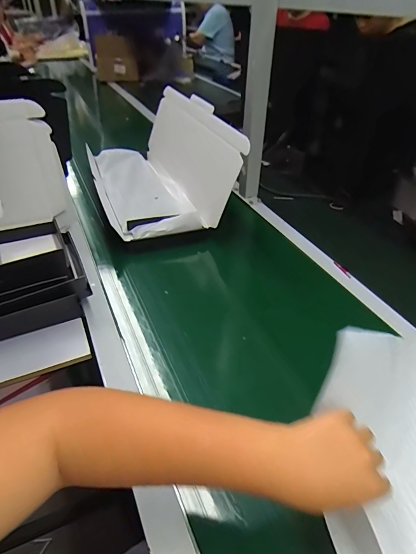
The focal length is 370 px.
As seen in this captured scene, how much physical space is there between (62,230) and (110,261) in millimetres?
112

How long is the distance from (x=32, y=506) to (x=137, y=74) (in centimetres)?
207.3

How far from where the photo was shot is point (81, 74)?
1.790m

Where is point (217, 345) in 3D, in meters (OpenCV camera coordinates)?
(0.030, 0.209, 1.130)

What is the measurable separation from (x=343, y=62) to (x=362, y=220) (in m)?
0.348

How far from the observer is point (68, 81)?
6.207ft

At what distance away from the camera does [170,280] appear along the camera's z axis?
2.728ft

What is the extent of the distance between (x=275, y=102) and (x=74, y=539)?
3.801 feet

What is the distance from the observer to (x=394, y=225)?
0.838 m

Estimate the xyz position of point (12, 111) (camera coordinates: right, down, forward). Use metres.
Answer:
(-0.302, -0.256, 0.576)

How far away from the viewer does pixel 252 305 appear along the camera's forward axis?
1.070 m

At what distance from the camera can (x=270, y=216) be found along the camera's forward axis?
0.847 metres

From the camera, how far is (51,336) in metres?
0.580

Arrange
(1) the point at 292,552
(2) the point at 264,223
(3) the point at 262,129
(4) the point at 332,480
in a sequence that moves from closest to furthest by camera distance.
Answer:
1. (4) the point at 332,480
2. (1) the point at 292,552
3. (3) the point at 262,129
4. (2) the point at 264,223

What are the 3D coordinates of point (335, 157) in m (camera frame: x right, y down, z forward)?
(0.334, -0.312, 0.978)

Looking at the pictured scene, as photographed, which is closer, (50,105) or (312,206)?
(50,105)

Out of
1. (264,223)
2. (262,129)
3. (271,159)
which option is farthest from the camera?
(271,159)

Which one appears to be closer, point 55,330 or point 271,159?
point 55,330

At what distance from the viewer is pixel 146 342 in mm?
562

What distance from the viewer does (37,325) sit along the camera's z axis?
1.841 feet

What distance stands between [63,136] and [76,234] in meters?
0.174

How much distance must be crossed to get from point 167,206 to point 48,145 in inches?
12.64

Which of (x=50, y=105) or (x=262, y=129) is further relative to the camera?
(x=262, y=129)
